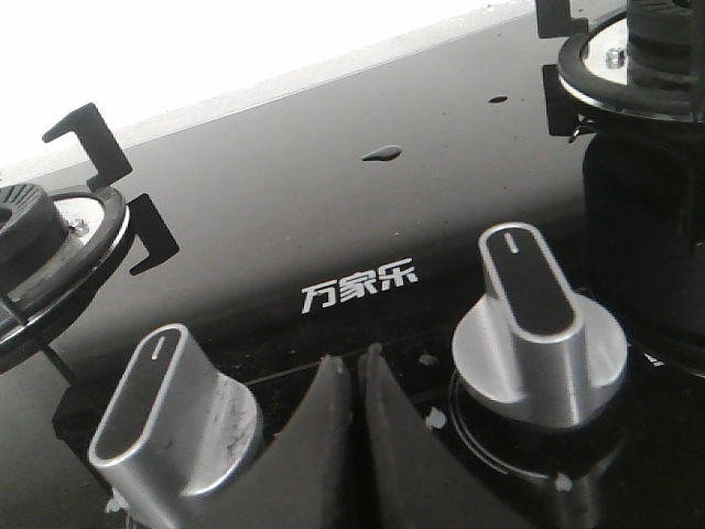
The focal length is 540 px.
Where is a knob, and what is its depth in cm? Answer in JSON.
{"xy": [540, 353], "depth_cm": 10.7}
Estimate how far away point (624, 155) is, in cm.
22.2
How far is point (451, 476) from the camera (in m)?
0.065
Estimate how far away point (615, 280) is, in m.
0.170
